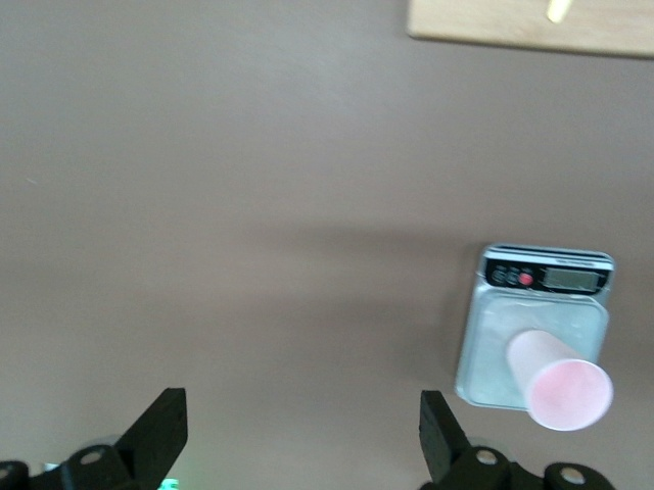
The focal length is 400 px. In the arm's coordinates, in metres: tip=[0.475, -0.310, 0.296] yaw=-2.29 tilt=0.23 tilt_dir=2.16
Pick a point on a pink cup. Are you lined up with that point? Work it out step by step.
Pink cup: pixel (573, 405)
Going straight down, the gripper lands at: (336, 223)
Gap right in the image ≈ 0.228 m
Gap up in the image ≈ -0.148 m
Image right, in the arm's axes = (cos(yaw), sin(yaw)) = (cos(-2.29), sin(-2.29)) = (-0.659, -0.752)
Image up, in the arm's axes = (-sin(yaw), cos(yaw)) = (0.752, -0.659)
Move = gap right * image right + gap up * image up = 0.228 * (-0.659, -0.752) + (-0.148) * (0.752, -0.659) = (-0.262, -0.074) m
New position = tip + move = (0.475, -0.310) + (-0.262, -0.074) = (0.213, -0.384) m
Distance to move = sqrt((-0.262)^2 + (-0.074)^2) = 0.272 m
Lined up (within 0.02 m)? 0.272 >= 0.02, so no
